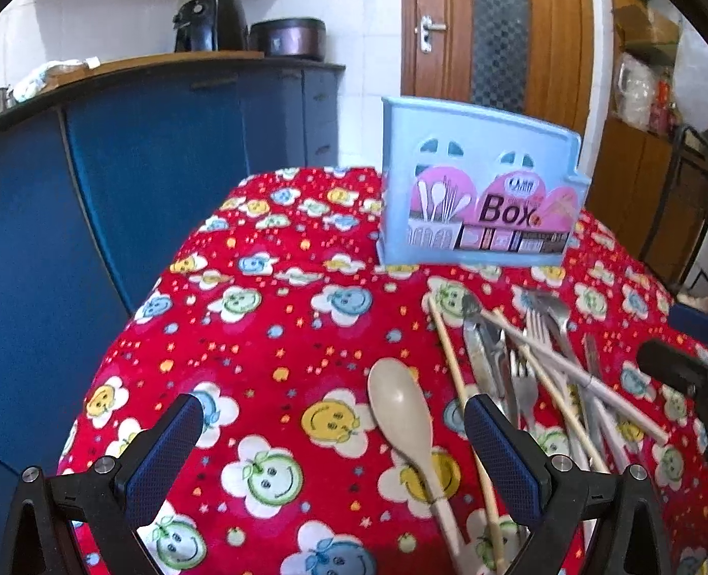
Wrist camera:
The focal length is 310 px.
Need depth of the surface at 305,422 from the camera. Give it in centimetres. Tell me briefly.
Relative to the camera, the surface at 305,422 sits at a depth of 14.5 cm.
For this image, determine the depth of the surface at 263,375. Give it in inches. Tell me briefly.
In this image, the depth of the surface at 263,375 is roughly 6.6 in.
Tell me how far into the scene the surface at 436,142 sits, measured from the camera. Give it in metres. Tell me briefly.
The camera sees the surface at 436,142 at a depth of 0.196 m.
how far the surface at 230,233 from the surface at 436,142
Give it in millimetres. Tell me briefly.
The real-world distance between the surface at 230,233 and the surface at 436,142 is approximately 221 mm.
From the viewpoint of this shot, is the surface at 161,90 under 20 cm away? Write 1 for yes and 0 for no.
0
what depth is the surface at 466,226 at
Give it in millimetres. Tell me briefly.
Looking through the camera, the surface at 466,226 is about 233 mm away.
